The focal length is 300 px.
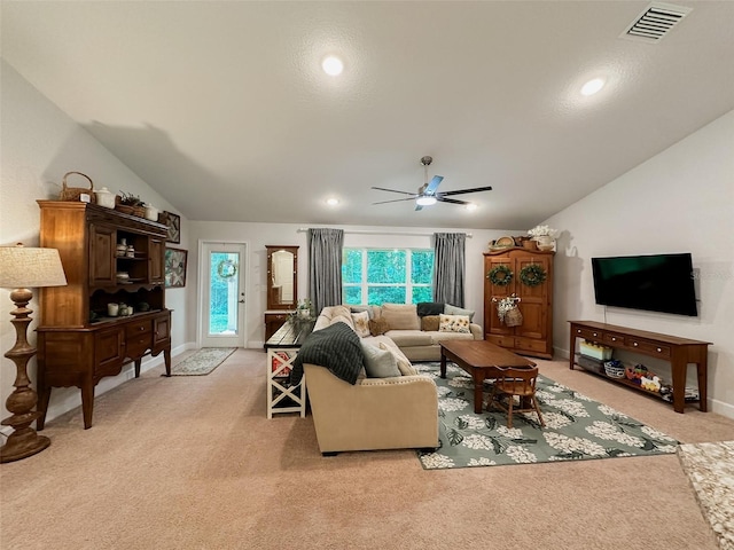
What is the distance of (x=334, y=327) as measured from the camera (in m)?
2.93

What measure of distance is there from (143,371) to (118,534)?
123 inches

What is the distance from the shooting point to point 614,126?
3.28 metres

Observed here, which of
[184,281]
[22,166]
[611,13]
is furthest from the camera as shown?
[184,281]

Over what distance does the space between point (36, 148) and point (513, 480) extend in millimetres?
4745

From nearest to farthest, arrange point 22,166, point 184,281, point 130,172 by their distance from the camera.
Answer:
point 22,166 → point 130,172 → point 184,281

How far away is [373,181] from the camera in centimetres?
429

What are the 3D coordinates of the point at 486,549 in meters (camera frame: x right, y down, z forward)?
(0.62, 1.41, 1.54)

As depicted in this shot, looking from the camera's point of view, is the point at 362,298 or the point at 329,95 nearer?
the point at 329,95

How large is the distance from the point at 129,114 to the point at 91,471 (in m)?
3.14

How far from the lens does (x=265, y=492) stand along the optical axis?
1932mm

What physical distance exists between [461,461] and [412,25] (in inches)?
127

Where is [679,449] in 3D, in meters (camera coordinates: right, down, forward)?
(0.93, 0.52, 0.89)

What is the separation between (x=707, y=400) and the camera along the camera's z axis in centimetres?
315

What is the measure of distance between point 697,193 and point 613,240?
110 centimetres

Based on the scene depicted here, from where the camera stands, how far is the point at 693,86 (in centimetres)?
279

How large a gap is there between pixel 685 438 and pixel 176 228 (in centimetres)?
677

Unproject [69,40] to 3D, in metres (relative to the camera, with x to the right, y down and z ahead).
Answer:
(-2.26, -1.78, 2.28)

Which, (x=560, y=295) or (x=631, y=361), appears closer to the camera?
(x=631, y=361)

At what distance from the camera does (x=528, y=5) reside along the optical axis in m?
2.04

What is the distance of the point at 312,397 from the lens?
2268 millimetres

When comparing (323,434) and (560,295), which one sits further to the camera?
(560,295)

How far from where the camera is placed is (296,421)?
2869mm
